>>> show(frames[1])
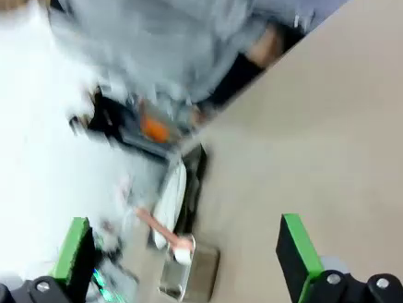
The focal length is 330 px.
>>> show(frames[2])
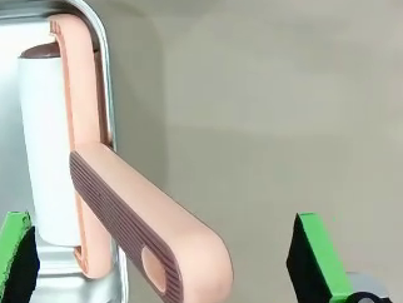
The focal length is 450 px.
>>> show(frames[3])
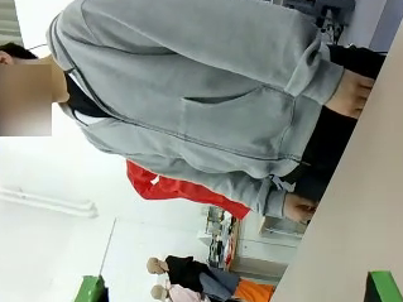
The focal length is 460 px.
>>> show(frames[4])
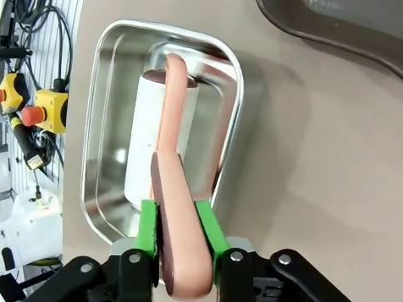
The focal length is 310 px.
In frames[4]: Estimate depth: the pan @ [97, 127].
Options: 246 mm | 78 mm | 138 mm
246 mm
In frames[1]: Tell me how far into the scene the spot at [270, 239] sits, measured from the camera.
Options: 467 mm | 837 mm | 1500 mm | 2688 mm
467 mm
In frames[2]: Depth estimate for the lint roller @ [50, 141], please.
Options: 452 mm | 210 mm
210 mm
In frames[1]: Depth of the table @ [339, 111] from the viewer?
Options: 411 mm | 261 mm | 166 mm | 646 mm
411 mm
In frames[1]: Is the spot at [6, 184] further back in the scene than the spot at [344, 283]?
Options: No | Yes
Yes
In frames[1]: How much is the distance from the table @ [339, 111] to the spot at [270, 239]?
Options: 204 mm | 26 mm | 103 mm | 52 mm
204 mm
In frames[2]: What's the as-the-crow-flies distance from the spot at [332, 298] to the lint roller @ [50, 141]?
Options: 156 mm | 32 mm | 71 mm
156 mm
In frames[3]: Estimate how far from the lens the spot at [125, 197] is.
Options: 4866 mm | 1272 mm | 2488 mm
4866 mm
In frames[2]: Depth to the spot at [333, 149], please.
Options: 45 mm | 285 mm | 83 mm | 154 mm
285 mm
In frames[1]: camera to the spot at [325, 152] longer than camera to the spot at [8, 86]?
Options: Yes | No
No
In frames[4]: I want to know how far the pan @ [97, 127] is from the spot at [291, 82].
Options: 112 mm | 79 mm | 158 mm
158 mm
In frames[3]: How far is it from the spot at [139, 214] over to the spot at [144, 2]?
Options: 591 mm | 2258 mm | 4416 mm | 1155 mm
4416 mm
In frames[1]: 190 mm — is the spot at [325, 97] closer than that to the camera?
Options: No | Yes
No
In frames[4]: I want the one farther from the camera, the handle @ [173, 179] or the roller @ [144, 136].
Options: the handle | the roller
the roller
